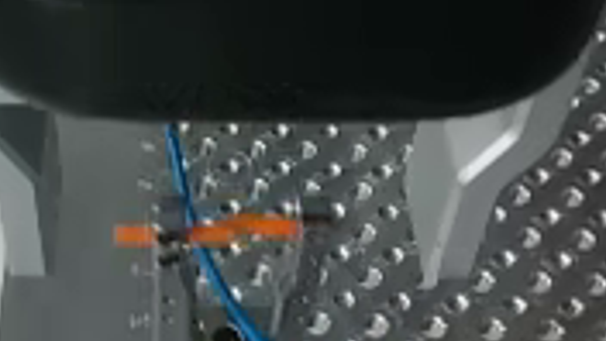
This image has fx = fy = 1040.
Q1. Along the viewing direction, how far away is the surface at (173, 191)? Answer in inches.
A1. The camera is 15.6 inches from the surface at (173, 191).

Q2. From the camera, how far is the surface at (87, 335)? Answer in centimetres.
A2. Estimated at 35.2 centimetres.

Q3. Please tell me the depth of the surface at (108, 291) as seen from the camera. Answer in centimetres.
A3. It's roughly 36.5 centimetres from the lens.

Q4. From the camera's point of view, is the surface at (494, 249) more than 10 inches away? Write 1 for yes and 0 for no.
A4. 1

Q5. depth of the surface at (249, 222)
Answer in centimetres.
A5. Maybe 19.0 centimetres.

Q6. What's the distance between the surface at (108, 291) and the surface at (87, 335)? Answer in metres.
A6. ~0.019 metres

